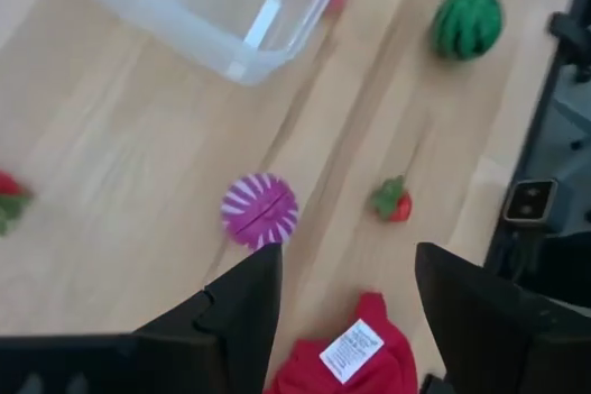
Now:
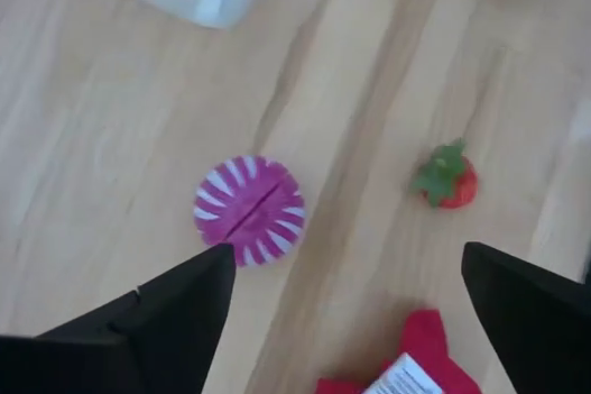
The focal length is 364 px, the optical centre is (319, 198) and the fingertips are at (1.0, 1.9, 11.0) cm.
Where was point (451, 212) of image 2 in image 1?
[394, 225]
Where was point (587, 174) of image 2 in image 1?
[483, 206]
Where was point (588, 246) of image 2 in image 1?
[485, 254]
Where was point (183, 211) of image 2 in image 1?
[211, 208]
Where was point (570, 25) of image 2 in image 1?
[475, 104]
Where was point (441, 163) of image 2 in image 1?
[389, 190]
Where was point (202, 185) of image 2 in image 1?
[231, 190]
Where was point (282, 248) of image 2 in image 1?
[282, 237]
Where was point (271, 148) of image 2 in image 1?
[274, 170]
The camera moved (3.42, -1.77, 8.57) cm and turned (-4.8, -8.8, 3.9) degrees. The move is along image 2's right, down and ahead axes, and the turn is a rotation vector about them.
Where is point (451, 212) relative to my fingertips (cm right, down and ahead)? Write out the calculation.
Match in image 1: (394, 225)
Lens distortion: small
Corrected for the turn = (394, 225) rotated by (4.8, 8.8, -3.9) degrees = (455, 188)
Parallax in y = 188 - 212 = -24 px
Pixels from centre = 188 - 198 = -10 px
Depth = (focal length × move down - pixels from centre × move ahead) / parallax = (364 × (-1.77) - (-10) × 8.57) / (-24) = (-644.28 - (-85.7)) / (-24) = -558.58 / (-24) = 23.3 cm
Right of the camera = (x - centre x) × depth / focal length = (451 - 319) × 23.3 / 364 = 8.4 cm
Down from the camera = (y - centre y) × depth / focal length = (212 - 198) × 23.3 / 364 = 0.9 cm
From the fingertips = (right, down, depth) - fingertips = (8.4, 0.9, 23.3) - (1.0, 1.9, 11.0) = (7.4, -1.0, 12.3) cm
Between the fingers? no
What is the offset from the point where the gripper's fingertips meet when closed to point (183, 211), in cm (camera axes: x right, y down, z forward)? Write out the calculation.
Match in image 1: (211, 208)
Lens distortion: small
Corrected for the turn = (211, 208) rotated by (4.8, 8.8, -3.9) degrees = (269, 183)
Parallax in x = 269 - 183 = 86 px
Pixels from centre = 269 - 319 = -50 px
Depth = (focal length × move right - pixels from centre × move ahead) / parallax = (364 × 3.42 - (-50) × 8.57) / 86 = (1244.88 - (-428.5)) / 86 = 1673.38 / 86 = 19.5 cm
Right of the camera = (x - centre x) × depth / focal length = (183 - 319) × 19.5 / 364 = -7.3 cm
Down from the camera = (y - centre y) × depth / focal length = (211 - 198) × 19.5 / 364 = 0.7 cm
From the fingertips = (right, down, depth) - fingertips = (-7.3, 0.7, 19.5) - (1.0, 1.9, 11.0) = (-8.3, -1.2, 8.5) cm
Between the fingers? no
